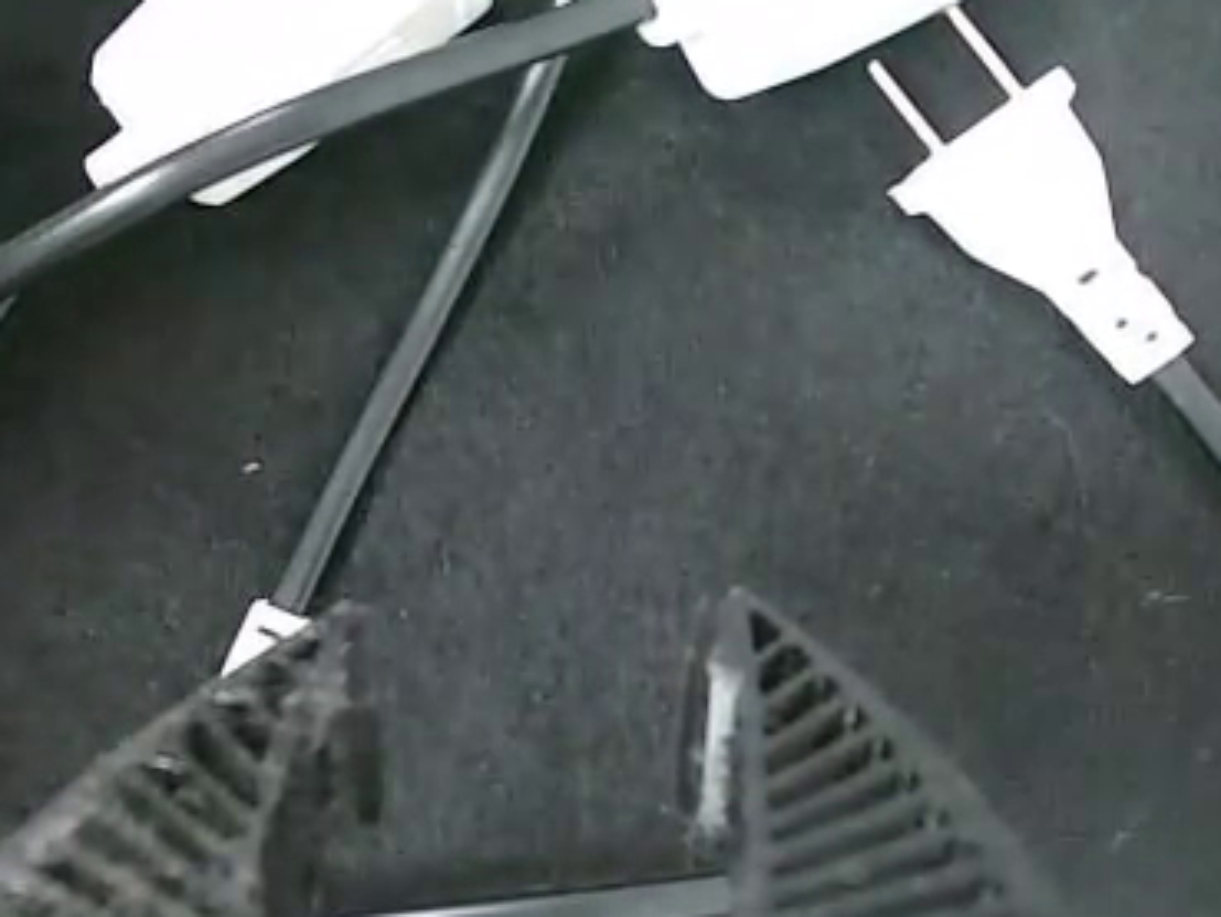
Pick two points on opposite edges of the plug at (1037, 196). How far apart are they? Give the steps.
Real span ≈ 2.0 cm
Edges: (985, 264), (1086, 133)
Apparent span = sqrt((1086 - 985)^2 + (264 - 133)^2) = 165 px
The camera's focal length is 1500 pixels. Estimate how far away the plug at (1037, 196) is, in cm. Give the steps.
Distance from the camera = focal length * real span / apparent span = 1500 * 2.0 / 165 = 18.2 cm
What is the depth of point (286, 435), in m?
0.199
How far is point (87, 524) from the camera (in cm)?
19.9
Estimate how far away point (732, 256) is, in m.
0.198
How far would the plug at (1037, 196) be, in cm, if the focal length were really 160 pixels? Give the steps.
Distance from the camera = focal length * real span / apparent span = 160 * 2.0 / 165 = 1.9 cm
